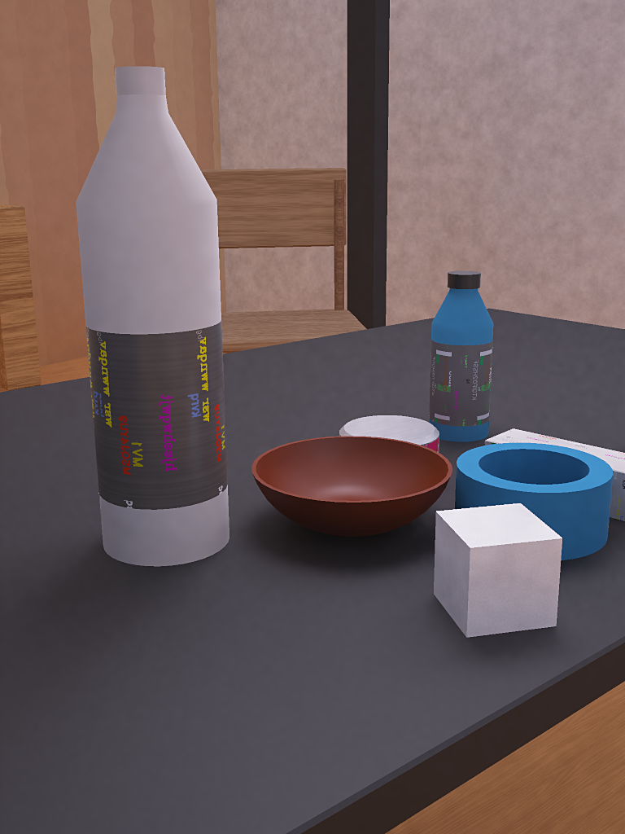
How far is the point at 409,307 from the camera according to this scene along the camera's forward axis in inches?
165.15

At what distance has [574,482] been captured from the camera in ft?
2.01

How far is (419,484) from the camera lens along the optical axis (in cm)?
69.6

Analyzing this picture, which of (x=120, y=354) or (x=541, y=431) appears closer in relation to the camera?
(x=120, y=354)

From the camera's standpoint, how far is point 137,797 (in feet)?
1.27

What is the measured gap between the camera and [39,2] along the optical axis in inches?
147.15

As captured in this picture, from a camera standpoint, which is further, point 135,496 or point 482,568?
point 135,496

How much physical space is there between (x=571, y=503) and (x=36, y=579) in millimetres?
349

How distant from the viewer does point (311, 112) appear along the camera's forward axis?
14.065 ft

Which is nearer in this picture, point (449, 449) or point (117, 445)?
point (117, 445)

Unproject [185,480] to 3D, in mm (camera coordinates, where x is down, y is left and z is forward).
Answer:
(41, 82, 595)

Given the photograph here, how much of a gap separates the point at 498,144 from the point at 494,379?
2.93 metres

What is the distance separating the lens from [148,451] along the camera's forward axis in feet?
1.91

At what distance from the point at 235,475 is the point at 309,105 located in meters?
3.82

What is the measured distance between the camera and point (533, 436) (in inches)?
29.37

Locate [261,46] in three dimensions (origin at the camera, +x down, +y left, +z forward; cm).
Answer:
(-176.1, 24.2, 437.7)

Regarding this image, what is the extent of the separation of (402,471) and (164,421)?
0.21 m

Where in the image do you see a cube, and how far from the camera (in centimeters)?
[496, 569], 50.6 centimeters
